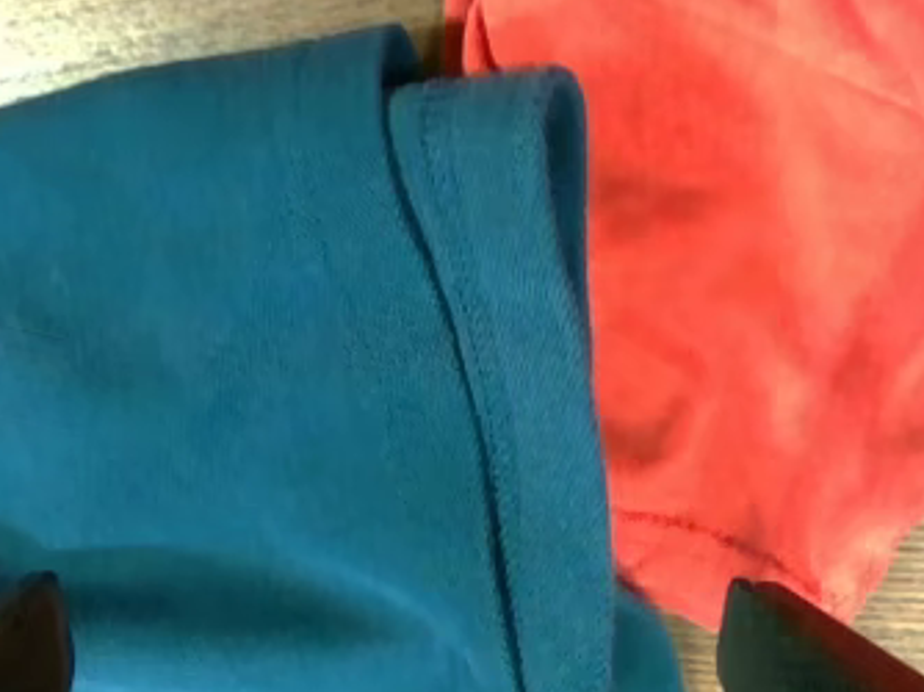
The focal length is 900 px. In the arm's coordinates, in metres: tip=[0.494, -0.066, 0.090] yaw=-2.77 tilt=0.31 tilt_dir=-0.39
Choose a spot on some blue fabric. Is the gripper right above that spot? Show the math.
Blue fabric: at (136, 336)
Where the gripper would land: (501, 416)
Offset right in the picture ≈ -0.082 m
Offset up in the picture ≈ 0.003 m
Picture right, in the arm's axes = (cos(yaw), sin(yaw)) = (cos(-2.77), sin(-2.77)) = (-0.932, -0.363)
Picture up, in the arm's axes = (-sin(yaw), cos(yaw)) = (0.363, -0.932)
Move = offset right × picture right + offset up × picture up = -0.082 × (-0.932, -0.363) + 0.003 × (0.363, -0.932) = (0.078, 0.027) m
Goal = tip + move = (0.494, -0.066) + (0.078, 0.027) = (0.572, -0.039) m
Length of the move = √(0.078² + 0.027²) = 0.083 m
Lined up (within 0.02 m)? 0.083 ≥ 0.02, so no
